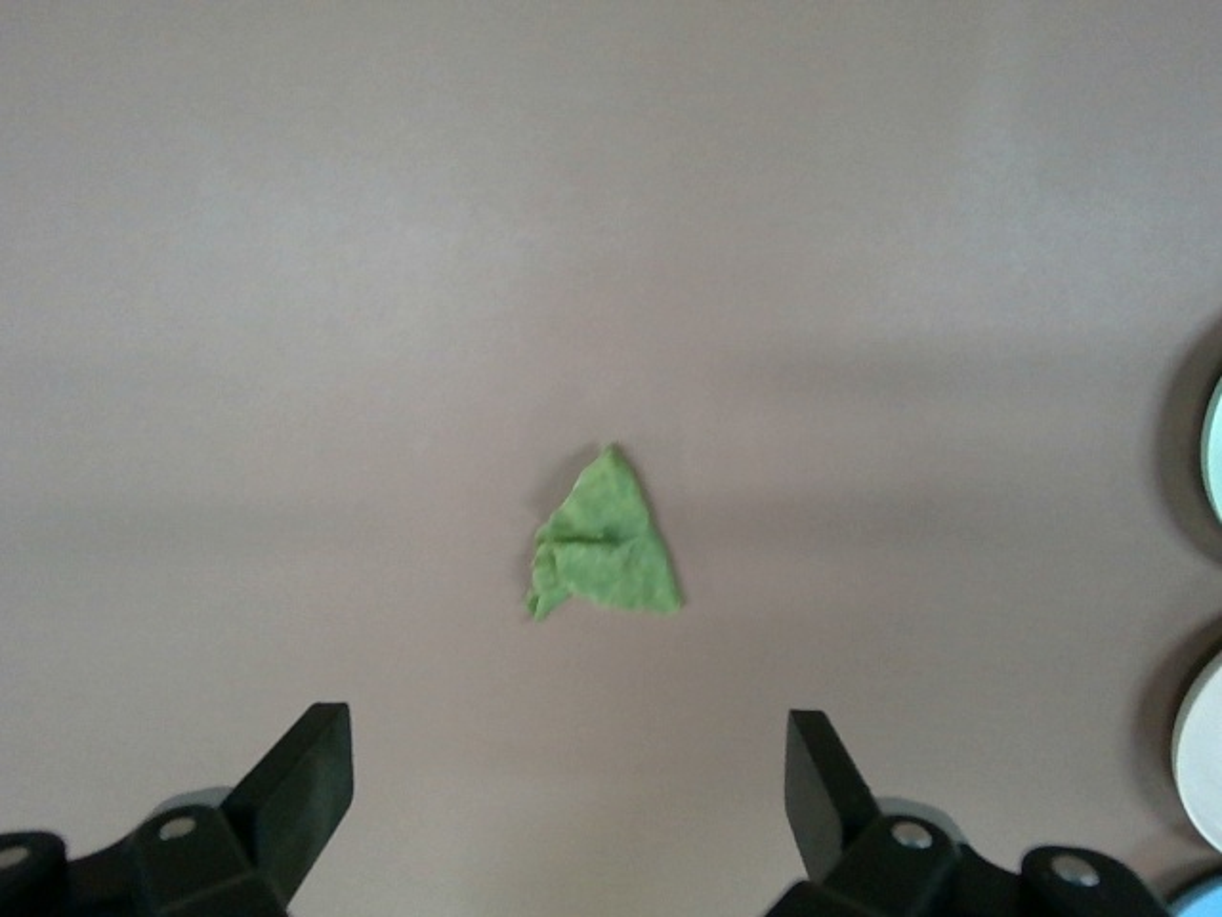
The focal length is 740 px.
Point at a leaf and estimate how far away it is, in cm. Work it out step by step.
Pixel: (606, 543)
Edges: (598, 456), (605, 607)
Size in the image = sqrt((605 - 598)^2 + (607 - 456)^2) = 151 px
Actual size: about 10.0 cm
Depth = focal length * actual size / size in the image = 740 * 10.0 / 151 = 49.0 cm
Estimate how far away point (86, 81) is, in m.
0.424
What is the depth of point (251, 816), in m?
0.114
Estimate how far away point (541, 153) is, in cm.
43.0
